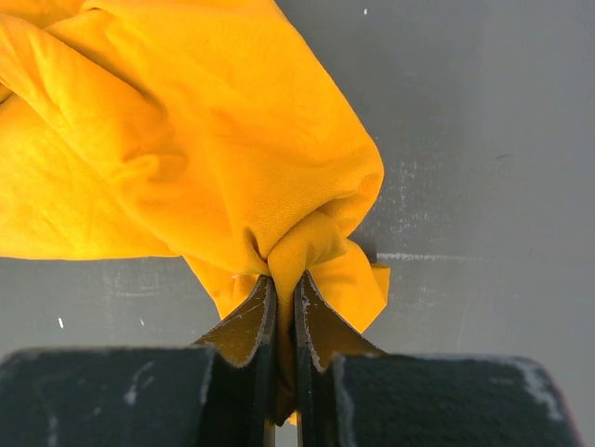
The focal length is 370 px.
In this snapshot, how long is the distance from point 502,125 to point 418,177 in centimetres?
5.7

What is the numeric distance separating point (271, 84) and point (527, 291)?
209mm

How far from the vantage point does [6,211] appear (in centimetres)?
20.4

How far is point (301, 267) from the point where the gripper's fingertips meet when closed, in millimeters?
20

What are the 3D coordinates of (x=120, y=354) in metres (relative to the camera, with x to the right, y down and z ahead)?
(-0.016, 0.012, 0.034)

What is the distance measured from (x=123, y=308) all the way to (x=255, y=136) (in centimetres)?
17.5

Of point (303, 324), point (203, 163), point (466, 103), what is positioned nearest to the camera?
point (303, 324)

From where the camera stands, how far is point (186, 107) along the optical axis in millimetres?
174

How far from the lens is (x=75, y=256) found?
21.8 centimetres

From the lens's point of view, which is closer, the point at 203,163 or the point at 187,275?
the point at 203,163

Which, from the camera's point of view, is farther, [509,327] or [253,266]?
[509,327]

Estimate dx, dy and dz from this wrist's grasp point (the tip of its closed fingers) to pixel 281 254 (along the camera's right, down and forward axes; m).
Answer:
(-0.002, -0.010, -0.018)

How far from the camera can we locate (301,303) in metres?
0.104

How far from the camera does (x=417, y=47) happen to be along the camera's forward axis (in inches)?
8.25

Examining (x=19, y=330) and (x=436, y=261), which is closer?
(x=436, y=261)

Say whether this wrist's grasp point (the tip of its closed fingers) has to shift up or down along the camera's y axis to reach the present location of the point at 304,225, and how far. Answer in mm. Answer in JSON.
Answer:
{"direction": "up", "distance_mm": 20}

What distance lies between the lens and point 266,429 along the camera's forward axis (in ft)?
0.214

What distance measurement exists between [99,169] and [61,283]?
0.127 m

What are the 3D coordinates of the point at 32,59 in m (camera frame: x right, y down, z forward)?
(-0.127, -0.080, 0.172)

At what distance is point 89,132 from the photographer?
17.4cm

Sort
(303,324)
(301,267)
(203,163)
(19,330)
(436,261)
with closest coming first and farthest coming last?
1. (303,324)
2. (301,267)
3. (203,163)
4. (436,261)
5. (19,330)

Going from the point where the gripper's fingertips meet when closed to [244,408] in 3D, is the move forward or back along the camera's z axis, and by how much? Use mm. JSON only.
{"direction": "back", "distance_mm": 104}

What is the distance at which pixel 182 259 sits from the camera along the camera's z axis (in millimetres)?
248

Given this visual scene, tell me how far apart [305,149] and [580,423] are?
28.1 centimetres

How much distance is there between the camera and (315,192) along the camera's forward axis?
0.145 m

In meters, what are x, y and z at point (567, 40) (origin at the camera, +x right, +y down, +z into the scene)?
(0.153, -0.105, 0.204)

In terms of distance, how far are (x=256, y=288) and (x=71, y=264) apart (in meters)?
0.200
